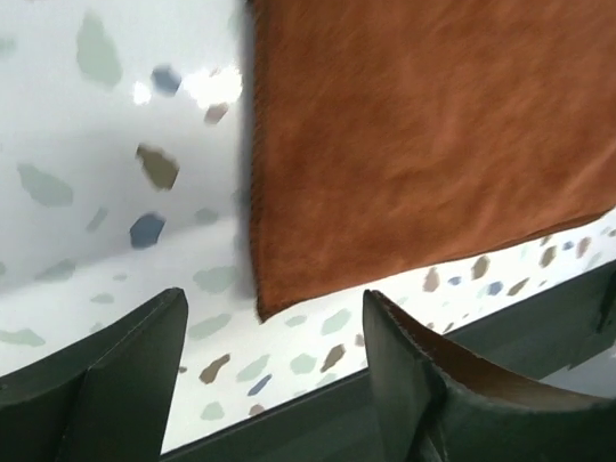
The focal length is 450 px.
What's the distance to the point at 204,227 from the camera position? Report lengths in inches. 7.1 in.
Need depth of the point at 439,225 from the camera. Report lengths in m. 0.228 m.
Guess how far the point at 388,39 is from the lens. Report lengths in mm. 170 mm.
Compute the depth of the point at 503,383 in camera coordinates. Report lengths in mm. 74 mm.
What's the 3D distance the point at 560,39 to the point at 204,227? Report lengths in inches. 7.4 in.
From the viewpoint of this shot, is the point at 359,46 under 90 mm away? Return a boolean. False
